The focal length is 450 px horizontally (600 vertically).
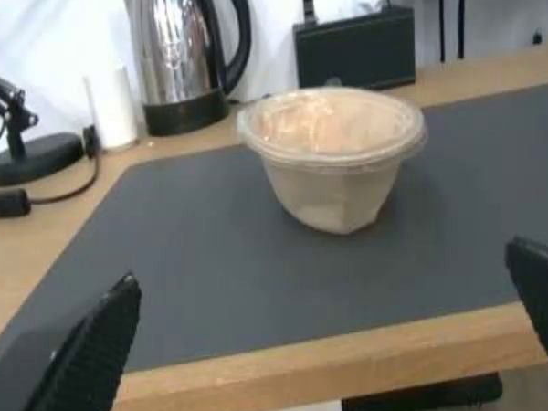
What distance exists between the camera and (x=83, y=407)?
0.086 meters

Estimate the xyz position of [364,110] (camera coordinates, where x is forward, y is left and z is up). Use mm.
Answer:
(441, -90, 71)

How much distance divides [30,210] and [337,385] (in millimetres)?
484

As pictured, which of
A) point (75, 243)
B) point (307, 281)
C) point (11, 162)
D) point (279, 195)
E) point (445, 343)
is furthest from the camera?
point (11, 162)

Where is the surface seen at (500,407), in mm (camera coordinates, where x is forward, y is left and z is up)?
(1129, -591, -396)

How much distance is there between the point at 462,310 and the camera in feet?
0.865

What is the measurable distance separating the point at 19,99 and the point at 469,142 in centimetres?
67.2

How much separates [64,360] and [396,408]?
1.202m

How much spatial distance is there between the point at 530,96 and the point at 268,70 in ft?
1.532

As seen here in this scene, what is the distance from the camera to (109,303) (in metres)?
0.098

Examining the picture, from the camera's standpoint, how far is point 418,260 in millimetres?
318

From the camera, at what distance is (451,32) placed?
271.5cm

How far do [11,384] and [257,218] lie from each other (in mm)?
356

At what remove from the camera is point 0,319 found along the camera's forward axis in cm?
36.7

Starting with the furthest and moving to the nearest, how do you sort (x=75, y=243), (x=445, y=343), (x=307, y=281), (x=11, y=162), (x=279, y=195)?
(x=11, y=162), (x=75, y=243), (x=279, y=195), (x=307, y=281), (x=445, y=343)

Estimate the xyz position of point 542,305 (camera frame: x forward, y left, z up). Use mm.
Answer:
(104, -65, -18)

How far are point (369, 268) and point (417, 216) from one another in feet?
0.255

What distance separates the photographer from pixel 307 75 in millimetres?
754

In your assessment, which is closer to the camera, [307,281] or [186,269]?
[307,281]

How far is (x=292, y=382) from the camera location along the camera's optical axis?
253mm

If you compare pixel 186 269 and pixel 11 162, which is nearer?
pixel 186 269

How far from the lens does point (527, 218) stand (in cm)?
33.7

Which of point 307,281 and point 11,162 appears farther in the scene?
point 11,162
